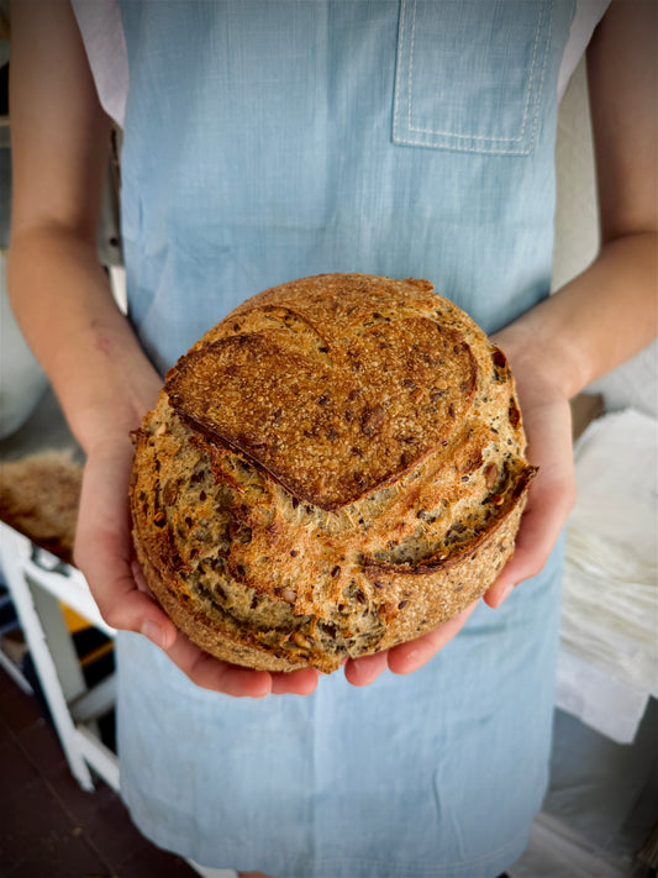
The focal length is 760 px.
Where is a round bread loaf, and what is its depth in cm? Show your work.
Position in the image: (327, 474)
Opposite edges: (175, 619), (483, 334)
Apparent span = √((483 - 175)² + (619 - 334)²) = 420 px
Physical span ≈ 21.0 cm
Depth = focal length × physical span / apparent span = 760 × 21.0 / 420 = 38.0 cm
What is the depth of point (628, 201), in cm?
51.3
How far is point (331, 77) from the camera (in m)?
0.441
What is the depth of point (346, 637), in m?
0.389
